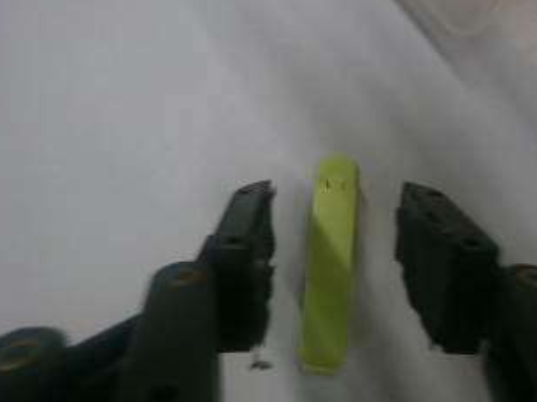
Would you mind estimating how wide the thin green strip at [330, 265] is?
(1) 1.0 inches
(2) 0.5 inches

(2)

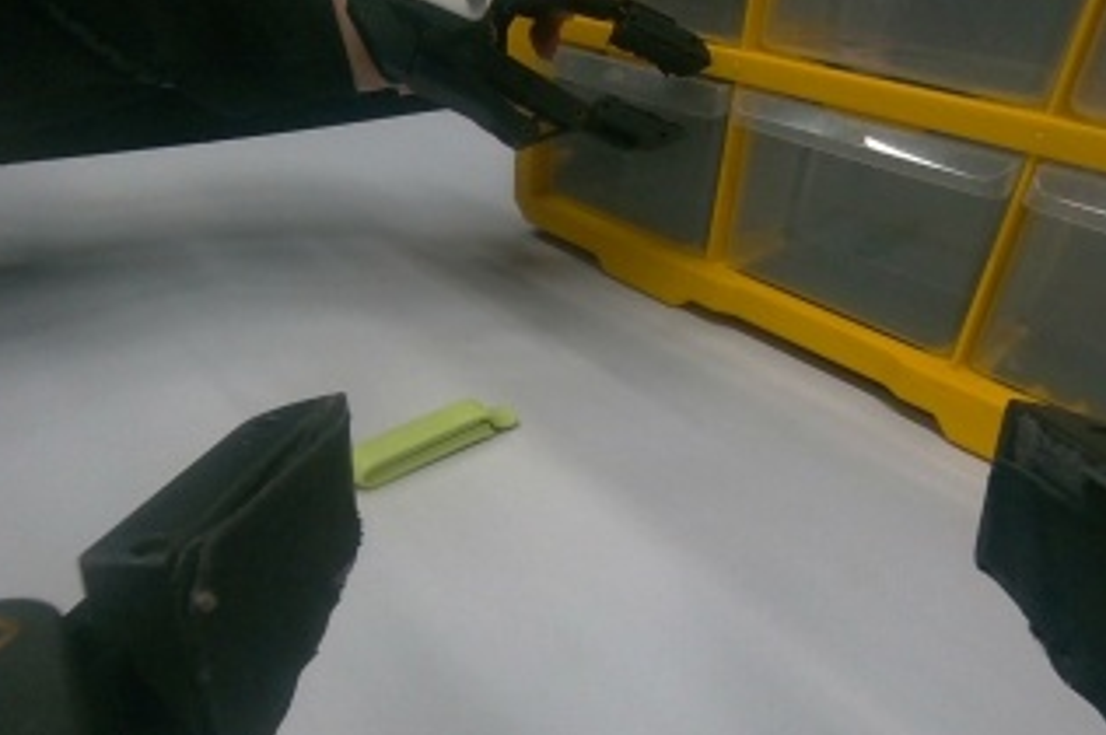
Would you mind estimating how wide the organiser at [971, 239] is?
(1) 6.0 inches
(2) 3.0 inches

(2)

